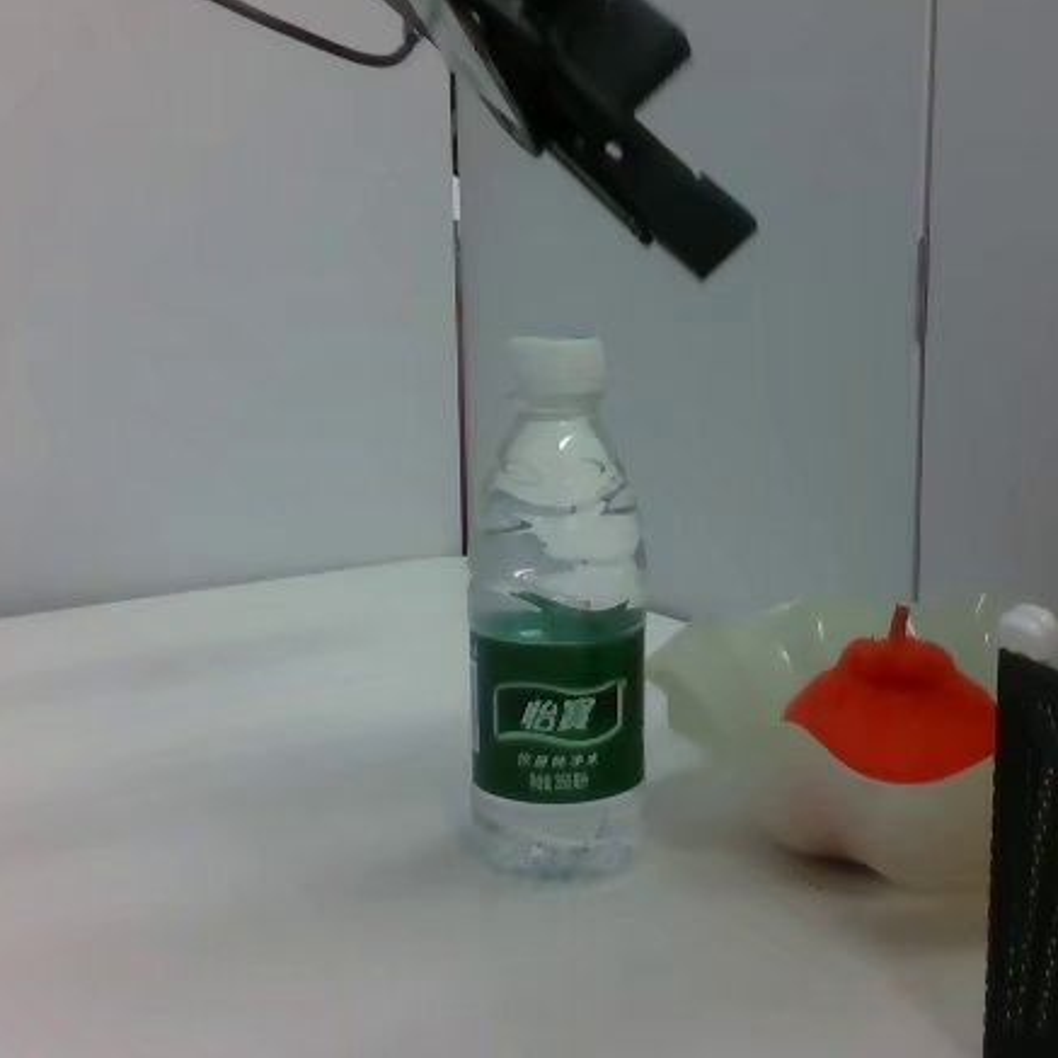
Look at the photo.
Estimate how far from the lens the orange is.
0.495 m
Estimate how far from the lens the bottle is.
0.471 m
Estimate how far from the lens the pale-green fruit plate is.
0.592 m
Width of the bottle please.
0.058 m
